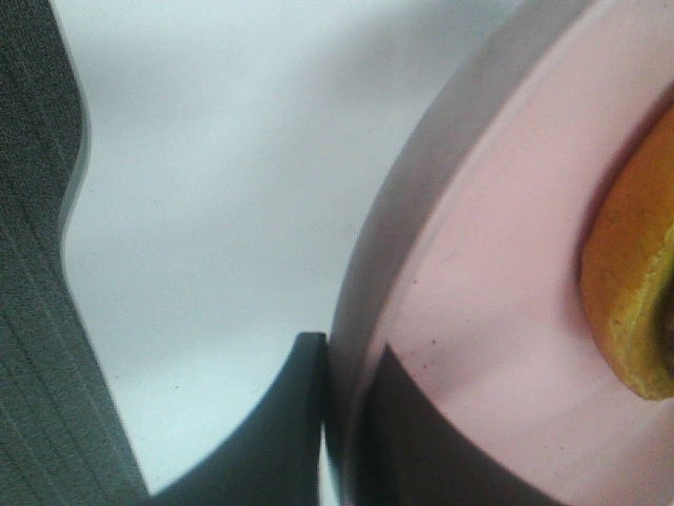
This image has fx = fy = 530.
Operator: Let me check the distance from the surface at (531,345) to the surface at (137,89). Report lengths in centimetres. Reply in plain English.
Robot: Just about 14.7 centimeters.
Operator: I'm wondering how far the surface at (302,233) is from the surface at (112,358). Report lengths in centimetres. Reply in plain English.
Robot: They're about 9.5 centimeters apart.
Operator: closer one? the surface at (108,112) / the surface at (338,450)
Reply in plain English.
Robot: Looks like the surface at (338,450).
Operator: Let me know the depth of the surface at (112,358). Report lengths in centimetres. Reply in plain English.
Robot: About 21.8 centimeters from the camera.
